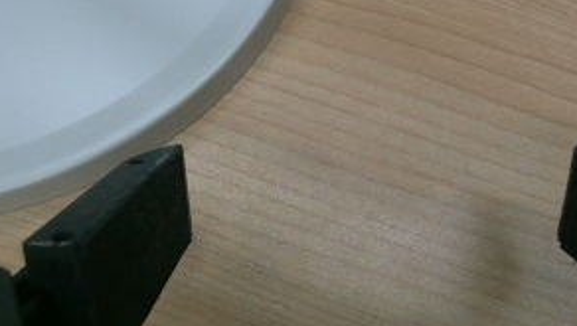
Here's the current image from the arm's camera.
Is distance camera to the spot at (145,214) smaller than 10 cm?
yes

Guess how far the spot at (360,287) is from the lens. I need it in centimetres.
10.1 cm.

How much is the distance from the spot at (443,97) to the spot at (145,214), in centimetres?
Somewhere around 8.3 cm.

Quick one: depth of the spot at (20,157), in centimetres?
It's roughly 10.9 cm from the lens.

Which is closer: the spot at (265,66), the spot at (164,317)?
Looks like the spot at (164,317).

How far is the spot at (360,287) from the spot at (265,66), in centimetres?
Best guess: 6.5 cm.

